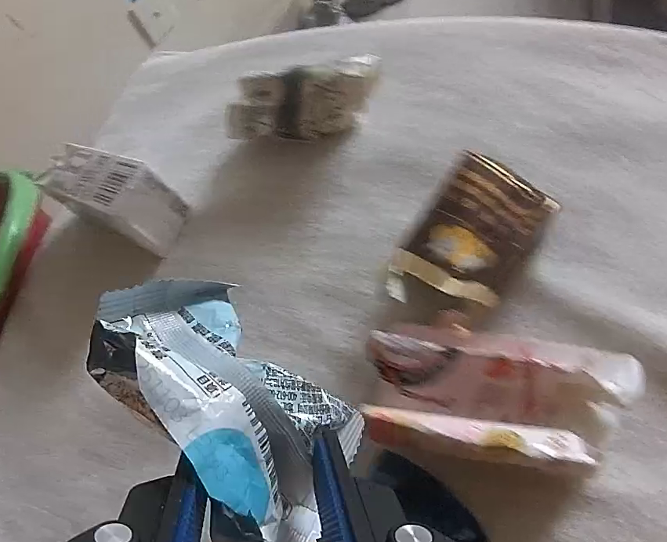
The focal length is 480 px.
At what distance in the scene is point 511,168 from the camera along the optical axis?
0.801 ft

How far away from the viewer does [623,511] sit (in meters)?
0.150

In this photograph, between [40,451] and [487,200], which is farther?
[40,451]

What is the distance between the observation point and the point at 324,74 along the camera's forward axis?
0.257m

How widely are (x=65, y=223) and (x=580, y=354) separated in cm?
35.1

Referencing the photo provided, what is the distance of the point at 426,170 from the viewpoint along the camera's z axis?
0.848 ft

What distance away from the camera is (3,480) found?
0.231m

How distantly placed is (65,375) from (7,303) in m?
0.095

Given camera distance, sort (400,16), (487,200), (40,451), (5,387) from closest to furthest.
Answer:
(487,200) < (40,451) < (5,387) < (400,16)

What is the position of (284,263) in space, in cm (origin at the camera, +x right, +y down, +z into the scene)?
(-2.6, -0.4, 25.4)

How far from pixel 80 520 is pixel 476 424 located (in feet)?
0.683

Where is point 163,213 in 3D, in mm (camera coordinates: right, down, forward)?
(-98, -35, 269)

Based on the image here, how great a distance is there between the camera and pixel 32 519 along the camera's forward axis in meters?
0.213

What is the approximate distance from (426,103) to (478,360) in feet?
0.576

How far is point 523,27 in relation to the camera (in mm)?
299

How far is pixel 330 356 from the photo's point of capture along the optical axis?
0.220 m

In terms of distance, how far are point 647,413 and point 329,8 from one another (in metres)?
1.168

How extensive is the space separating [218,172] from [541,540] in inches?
10.81

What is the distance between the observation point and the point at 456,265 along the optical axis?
0.654 feet

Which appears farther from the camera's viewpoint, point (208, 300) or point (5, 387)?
point (5, 387)

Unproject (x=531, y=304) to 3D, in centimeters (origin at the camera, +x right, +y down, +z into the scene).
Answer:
(9.0, 1.3, 20.6)

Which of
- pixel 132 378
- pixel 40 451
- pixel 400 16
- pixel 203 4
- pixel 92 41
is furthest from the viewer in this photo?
pixel 400 16

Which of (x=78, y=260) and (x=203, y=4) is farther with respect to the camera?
(x=203, y=4)
